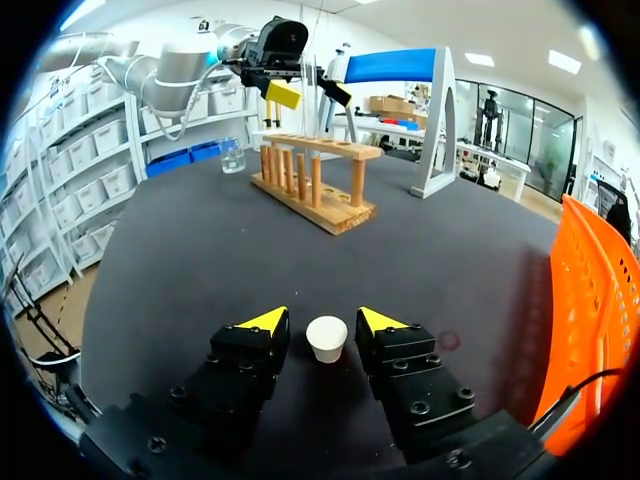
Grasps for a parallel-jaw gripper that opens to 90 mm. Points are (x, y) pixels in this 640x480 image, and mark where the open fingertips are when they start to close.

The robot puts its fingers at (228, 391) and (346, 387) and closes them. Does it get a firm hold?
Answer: No

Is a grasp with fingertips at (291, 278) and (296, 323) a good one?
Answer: No

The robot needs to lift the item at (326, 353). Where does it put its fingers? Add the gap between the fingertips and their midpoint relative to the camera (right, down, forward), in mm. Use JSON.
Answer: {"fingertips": [[291, 343], [364, 342]], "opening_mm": 43, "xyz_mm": [2, 64, 111]}

